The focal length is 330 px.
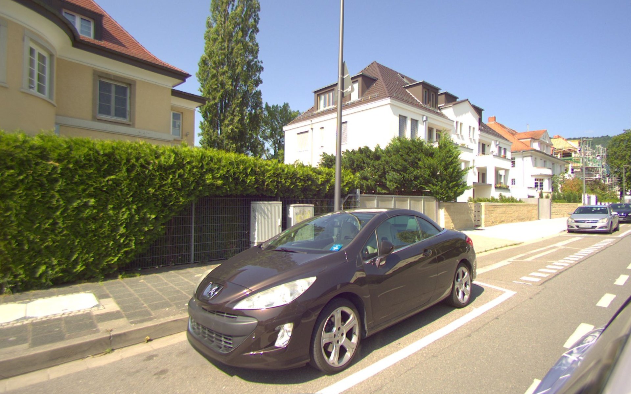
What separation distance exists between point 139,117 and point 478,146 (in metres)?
28.9

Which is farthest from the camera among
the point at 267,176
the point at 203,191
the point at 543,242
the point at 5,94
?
the point at 543,242

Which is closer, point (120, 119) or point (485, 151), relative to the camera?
point (120, 119)

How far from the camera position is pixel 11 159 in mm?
5013

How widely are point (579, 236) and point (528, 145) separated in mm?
37783

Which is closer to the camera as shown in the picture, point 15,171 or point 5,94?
point 15,171

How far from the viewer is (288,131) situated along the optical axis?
30.8 m

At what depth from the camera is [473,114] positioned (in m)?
30.5

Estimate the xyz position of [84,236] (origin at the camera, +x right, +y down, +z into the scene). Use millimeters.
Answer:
(-3928, 717, 5655)

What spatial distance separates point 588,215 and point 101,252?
20.0 metres

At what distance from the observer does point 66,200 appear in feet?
18.0

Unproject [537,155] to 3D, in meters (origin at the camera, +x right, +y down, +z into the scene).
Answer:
(32.22, -5.13, 46.49)

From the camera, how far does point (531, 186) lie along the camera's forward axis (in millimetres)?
37133

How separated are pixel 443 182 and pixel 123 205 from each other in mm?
12673

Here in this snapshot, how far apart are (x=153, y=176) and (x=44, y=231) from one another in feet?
6.25

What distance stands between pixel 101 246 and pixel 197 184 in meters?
2.06

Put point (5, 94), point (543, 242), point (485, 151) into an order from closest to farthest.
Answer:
point (5, 94) < point (543, 242) < point (485, 151)

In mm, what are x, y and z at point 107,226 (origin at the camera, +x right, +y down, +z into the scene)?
(-3629, 562, 5822)

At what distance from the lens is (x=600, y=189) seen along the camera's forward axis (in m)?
47.2

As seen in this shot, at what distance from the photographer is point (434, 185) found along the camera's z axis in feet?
48.0

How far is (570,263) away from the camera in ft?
25.8

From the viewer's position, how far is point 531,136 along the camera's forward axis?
1897 inches
